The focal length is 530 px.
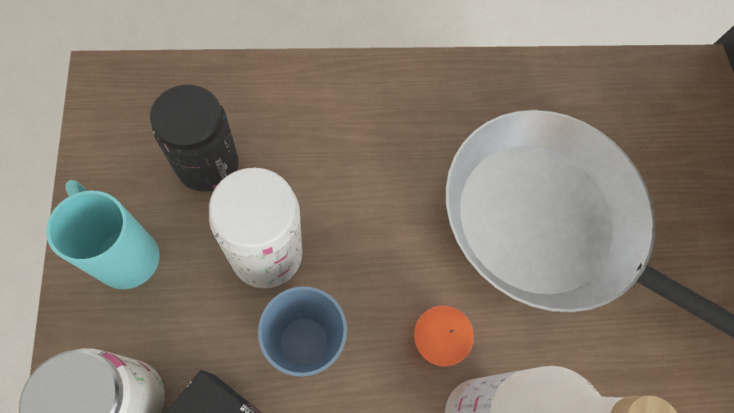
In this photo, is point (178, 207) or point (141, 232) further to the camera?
point (178, 207)

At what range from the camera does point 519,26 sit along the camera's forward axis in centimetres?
163.9

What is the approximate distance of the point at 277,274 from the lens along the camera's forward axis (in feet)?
1.740

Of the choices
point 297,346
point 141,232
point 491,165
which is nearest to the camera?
point 141,232

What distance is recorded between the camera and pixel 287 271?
54.2cm

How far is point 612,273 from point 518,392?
286 mm

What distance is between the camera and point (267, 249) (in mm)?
453

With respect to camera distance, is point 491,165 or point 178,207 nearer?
point 178,207

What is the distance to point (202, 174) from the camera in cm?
56.0

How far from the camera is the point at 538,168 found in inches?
25.88

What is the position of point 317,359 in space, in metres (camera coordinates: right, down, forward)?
(-0.051, 0.158, 0.553)

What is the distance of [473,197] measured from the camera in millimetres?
635

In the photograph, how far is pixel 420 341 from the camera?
0.534 metres

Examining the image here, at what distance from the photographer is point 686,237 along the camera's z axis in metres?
0.648

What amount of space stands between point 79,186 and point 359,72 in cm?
35.2

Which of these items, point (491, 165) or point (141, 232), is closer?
point (141, 232)

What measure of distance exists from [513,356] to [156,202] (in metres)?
0.429

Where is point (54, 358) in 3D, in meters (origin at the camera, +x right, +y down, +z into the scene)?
(-0.240, 0.117, 0.411)

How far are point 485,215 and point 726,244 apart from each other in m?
0.301

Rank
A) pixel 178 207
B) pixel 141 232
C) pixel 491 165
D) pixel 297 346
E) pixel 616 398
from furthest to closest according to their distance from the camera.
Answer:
1. pixel 491 165
2. pixel 178 207
3. pixel 297 346
4. pixel 141 232
5. pixel 616 398

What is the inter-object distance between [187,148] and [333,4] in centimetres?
122.2

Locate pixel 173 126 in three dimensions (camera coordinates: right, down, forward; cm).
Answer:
(-18.3, -7.6, 50.6)

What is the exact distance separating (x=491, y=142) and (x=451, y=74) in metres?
0.116
